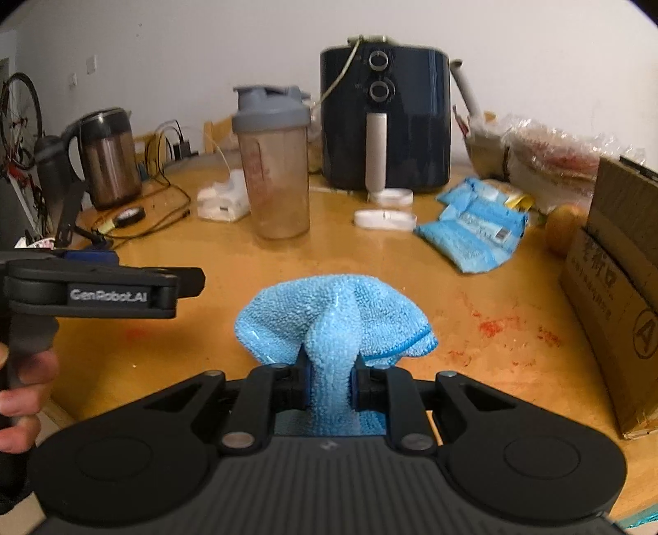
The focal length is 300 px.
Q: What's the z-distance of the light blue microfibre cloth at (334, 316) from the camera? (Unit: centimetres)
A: 12 cm.
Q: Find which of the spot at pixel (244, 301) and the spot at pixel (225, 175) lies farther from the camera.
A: The spot at pixel (225, 175).
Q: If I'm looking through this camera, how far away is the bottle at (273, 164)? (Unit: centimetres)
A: 34 cm.
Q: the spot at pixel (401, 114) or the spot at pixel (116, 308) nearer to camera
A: The spot at pixel (116, 308).
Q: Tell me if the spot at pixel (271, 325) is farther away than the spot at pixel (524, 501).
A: Yes.
